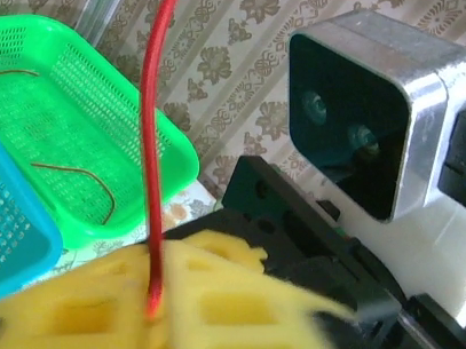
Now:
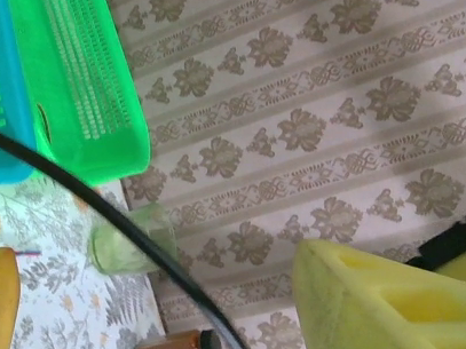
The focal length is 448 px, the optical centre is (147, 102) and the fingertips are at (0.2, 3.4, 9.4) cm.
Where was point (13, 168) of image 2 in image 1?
[50, 254]
